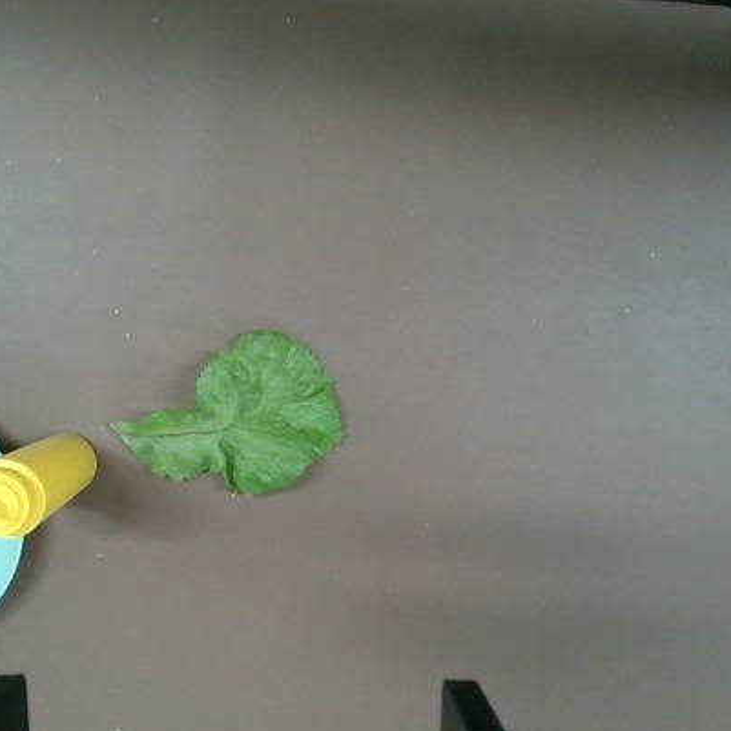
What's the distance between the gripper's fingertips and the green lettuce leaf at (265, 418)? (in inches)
15.1 inches
